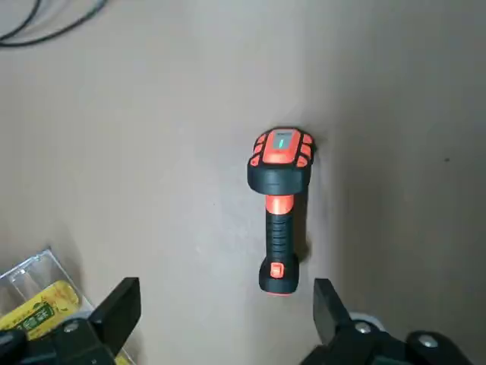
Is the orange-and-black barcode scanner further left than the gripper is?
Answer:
No
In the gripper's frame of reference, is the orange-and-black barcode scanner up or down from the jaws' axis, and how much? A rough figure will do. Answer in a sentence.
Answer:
Moving 7 mm up aligns it.
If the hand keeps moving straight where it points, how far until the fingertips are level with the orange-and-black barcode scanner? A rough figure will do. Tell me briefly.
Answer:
The orange-and-black barcode scanner: 178 mm.
